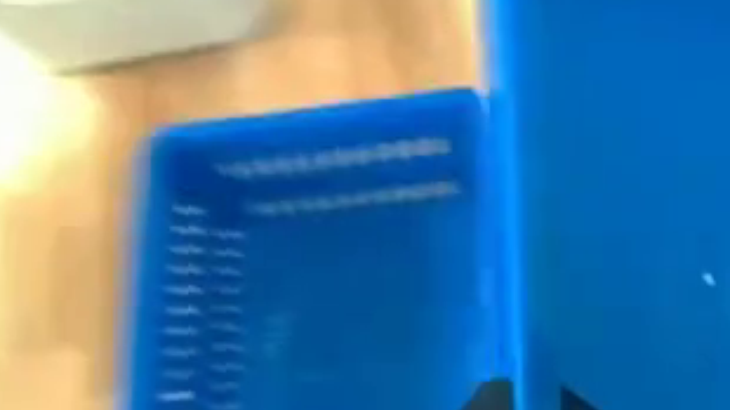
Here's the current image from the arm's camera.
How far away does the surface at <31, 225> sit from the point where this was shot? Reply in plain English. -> I'd estimate 32.8 cm.
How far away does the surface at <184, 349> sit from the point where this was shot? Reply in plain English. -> I'd estimate 24.7 cm.
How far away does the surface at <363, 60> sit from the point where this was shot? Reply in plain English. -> I'd estimate 31.4 cm.
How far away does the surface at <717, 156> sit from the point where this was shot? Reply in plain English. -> I'd estimate 17.6 cm.
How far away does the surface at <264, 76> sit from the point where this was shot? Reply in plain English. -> I'd estimate 32.4 cm.
